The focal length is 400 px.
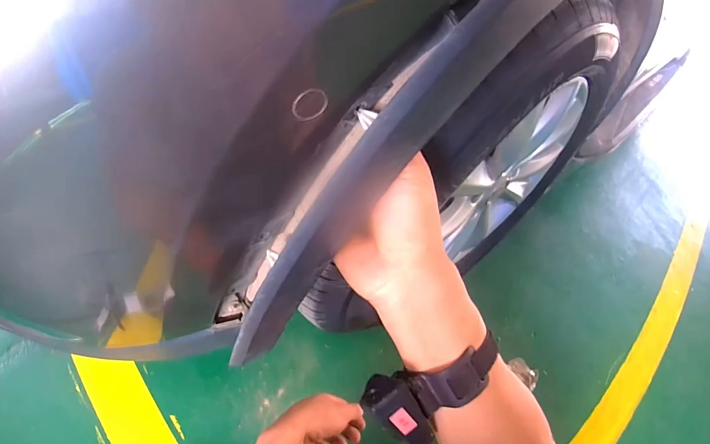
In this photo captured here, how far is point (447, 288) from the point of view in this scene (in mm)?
262

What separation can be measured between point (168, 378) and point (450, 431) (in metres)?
0.602

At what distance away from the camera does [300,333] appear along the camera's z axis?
0.751 metres

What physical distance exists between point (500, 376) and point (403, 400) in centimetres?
8.0

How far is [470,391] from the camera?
0.258m

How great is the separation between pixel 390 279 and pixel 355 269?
26mm

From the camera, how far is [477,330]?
0.271 metres

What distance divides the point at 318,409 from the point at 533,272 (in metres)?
0.707

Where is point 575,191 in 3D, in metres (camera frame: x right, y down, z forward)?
(0.691, -0.110, 1.102)

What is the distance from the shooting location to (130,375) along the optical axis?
63.4 cm

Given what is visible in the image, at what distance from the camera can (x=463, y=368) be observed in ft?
0.845

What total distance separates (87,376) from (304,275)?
2.141 ft

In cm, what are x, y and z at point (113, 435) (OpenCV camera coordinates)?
(-43.9, 40.0, 56.6)

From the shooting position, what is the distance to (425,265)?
0.256m

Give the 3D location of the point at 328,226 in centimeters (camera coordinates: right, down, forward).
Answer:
(-1.5, 0.3, 23.6)

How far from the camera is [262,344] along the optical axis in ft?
1.052

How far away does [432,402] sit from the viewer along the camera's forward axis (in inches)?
10.60
